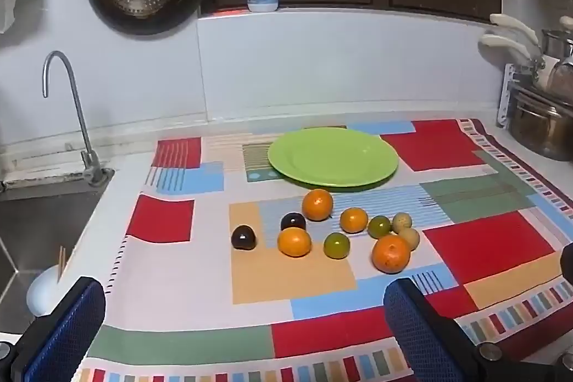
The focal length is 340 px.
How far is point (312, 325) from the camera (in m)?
0.28
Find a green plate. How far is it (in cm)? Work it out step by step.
Pixel: (332, 158)
Edges: (267, 158), (399, 158)
Size in pixels = 399 - 267 = 132 px
Actual size ≈ 22.0 cm
Depth = focal length · actual size / size in pixels = 340 · 22.0 / 132 = 56.7 cm
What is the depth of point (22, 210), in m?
0.58
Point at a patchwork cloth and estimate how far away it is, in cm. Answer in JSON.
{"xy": [490, 245], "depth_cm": 33.7}
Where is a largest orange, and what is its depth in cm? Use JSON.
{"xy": [391, 254], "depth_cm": 31.6}
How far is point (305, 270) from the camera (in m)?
0.35
